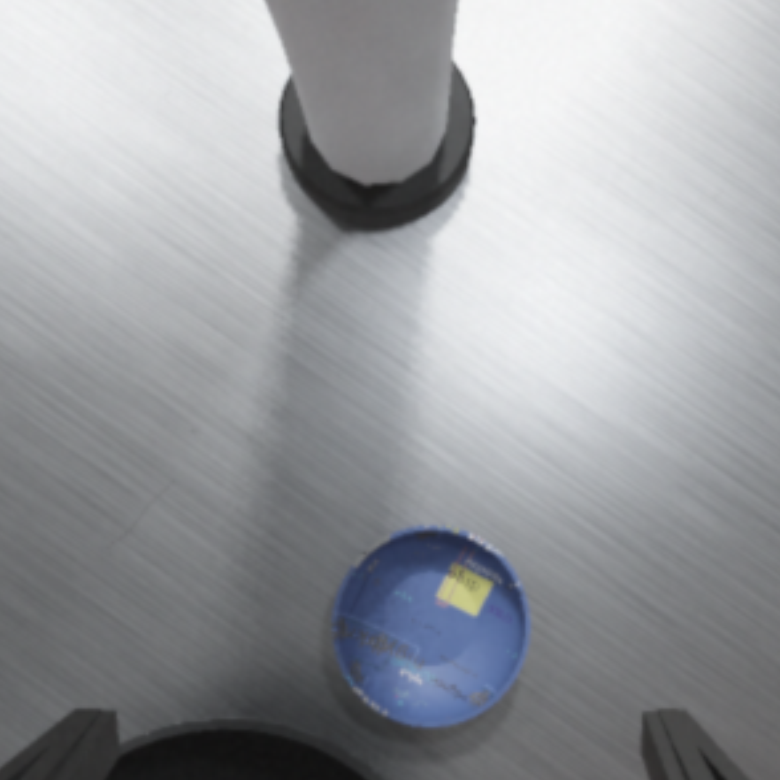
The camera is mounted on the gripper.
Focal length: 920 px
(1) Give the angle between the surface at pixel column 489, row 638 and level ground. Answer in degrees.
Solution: 28 degrees.
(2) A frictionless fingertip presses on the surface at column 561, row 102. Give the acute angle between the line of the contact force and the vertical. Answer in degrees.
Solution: 0 degrees.
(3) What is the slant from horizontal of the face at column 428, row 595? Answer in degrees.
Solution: 0 degrees.
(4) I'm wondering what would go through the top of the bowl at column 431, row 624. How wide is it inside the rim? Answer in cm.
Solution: 8.0 cm.
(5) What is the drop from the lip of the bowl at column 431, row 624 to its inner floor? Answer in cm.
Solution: 2.1 cm.
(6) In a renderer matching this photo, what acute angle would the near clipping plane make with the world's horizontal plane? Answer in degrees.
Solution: 8 degrees.
